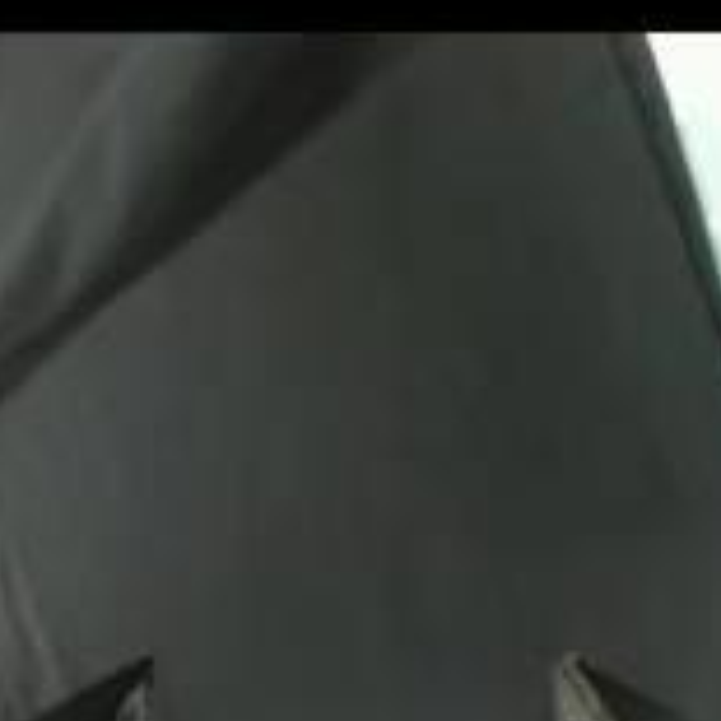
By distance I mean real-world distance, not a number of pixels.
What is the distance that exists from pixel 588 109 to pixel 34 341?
19.8cm

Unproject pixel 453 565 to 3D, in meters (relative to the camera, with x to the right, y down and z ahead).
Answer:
(0.023, 0.051, 0.263)

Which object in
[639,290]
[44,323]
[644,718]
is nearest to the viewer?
[644,718]

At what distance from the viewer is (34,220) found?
339 millimetres

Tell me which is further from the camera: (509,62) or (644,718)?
(509,62)

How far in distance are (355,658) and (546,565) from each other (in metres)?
0.07

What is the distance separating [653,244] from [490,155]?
43mm

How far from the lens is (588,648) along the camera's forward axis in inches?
9.57

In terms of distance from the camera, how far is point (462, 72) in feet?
0.81

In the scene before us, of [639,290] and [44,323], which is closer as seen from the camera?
[639,290]

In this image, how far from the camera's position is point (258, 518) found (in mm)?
301

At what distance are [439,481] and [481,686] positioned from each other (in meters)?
0.05

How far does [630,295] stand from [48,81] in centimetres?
19.5

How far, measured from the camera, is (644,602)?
9.22 inches

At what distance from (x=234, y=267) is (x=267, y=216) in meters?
0.02

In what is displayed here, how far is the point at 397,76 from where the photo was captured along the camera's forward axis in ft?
0.85

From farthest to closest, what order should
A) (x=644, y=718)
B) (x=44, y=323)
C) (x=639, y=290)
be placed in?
(x=44, y=323), (x=639, y=290), (x=644, y=718)

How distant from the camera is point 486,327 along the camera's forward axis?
25.1cm

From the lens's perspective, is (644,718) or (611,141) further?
(611,141)

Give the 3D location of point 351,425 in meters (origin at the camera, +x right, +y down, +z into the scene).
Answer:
(-0.002, 0.017, 0.278)

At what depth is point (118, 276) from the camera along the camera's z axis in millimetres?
324

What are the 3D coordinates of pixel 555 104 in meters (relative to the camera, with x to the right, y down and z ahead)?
(0.041, -0.054, 0.235)

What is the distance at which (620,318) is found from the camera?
230 millimetres
